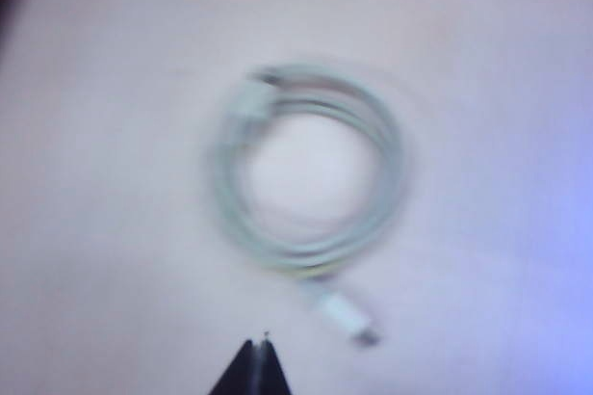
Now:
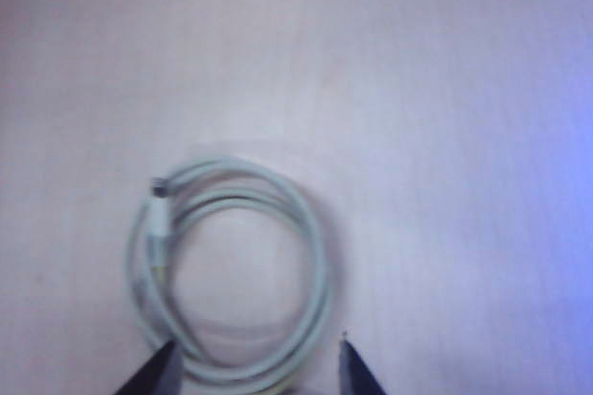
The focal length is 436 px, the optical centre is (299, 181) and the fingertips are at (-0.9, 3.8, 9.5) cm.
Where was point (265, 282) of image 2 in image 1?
[335, 183]
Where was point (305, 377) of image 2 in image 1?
[348, 269]
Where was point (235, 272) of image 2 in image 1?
[311, 168]
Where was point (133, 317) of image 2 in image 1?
[213, 178]
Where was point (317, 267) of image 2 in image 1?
[393, 175]
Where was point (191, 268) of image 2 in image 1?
[274, 154]
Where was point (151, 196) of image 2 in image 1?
[258, 81]
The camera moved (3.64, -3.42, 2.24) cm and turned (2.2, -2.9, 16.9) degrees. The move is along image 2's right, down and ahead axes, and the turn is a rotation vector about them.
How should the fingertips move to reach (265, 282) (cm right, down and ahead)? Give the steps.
Match in image 1: (335, 183)
Lens distortion: small
With the camera's turn undone = (335, 183) rotated by (-2.2, 2.9, -16.9) degrees = (359, 186)
Disparity in y = 186 - 282 = -96 px
Pixels from centre = 186 - 181 = 5 px
Depth = (focal length * move down - pixels from centre * move ahead) / disparity = (436 * (-3.42) - 5 * 2.24) / (-96) = (-1491.12 - 11.2) / (-96) = -1502.32 / (-96) = 15.6 cm
Right of the camera = (x - centre x) * depth / focal length = (265 - 299) * 15.6 / 436 = -1.2 cm
Down from the camera = (y - centre y) * depth / focal length = (282 - 181) * 15.6 / 436 = 3.6 cm
From the fingertips = (right, down, depth) - fingertips = (-1.2, 3.6, 15.6) - (-0.9, 3.8, 9.5) = (-0.3, -0.2, 6.1) cm
If I closed now, would that point be between the fingertips? no
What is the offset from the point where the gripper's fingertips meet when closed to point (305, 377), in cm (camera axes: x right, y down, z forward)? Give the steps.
Match in image 1: (348, 269)
Lens distortion: small
With the camera's turn undone = (348, 269) rotated by (-2.2, 2.9, -16.9) degrees = (397, 265)
Disparity in y = 265 - 377 = -112 px
Pixels from centre = 265 - 181 = 84 px
Depth = (focal length * move down - pixels from centre * move ahead) / disparity = (436 * (-3.42) - 84 * 2.24) / (-112) = (-1491.12 - 188.16) / (-112) = -1679.28 / (-112) = 15.0 cm
Right of the camera = (x - centre x) * depth / focal length = (305 - 299) * 15.0 / 436 = 0.2 cm
Down from the camera = (y - centre y) * depth / focal length = (377 - 181) * 15.0 / 436 = 6.7 cm
From the fingertips = (right, down, depth) - fingertips = (0.2, 6.7, 15.0) - (-0.9, 3.8, 9.5) = (1.1, 2.9, 5.5) cm
If I closed now, would that point be between the fingertips? no
